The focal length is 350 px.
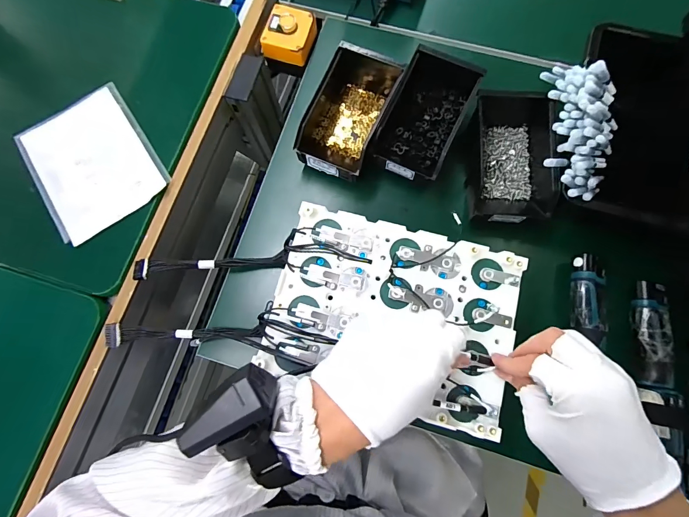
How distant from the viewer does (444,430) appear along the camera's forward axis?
315 mm

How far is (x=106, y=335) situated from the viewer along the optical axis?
0.446m

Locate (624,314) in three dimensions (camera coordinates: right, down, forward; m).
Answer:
(0.362, 0.072, 0.454)

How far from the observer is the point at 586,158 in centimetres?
41.2

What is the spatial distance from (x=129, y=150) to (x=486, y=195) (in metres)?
0.520

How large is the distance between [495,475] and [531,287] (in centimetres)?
79.2

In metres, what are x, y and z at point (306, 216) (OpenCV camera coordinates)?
(-0.040, -0.044, 0.369)

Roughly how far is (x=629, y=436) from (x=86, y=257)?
0.611m

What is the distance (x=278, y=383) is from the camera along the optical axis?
25.8cm

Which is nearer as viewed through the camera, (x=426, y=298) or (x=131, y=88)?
(x=426, y=298)

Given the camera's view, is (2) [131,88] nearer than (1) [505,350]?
No

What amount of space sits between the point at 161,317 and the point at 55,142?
286mm

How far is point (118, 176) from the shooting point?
496 millimetres

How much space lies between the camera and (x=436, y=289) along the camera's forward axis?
1.155ft

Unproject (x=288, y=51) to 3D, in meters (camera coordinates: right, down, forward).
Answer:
(-0.088, -0.326, 0.555)

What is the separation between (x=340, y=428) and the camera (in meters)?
0.253

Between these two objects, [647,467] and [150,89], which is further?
[150,89]

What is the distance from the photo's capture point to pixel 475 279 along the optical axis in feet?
1.165

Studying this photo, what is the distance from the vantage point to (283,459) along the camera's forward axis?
0.806ft

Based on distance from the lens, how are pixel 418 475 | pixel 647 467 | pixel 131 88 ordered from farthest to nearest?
pixel 131 88 → pixel 418 475 → pixel 647 467

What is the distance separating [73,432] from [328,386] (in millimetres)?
380

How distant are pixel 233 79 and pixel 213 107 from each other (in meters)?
0.053

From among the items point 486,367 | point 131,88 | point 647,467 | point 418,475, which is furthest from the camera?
point 131,88
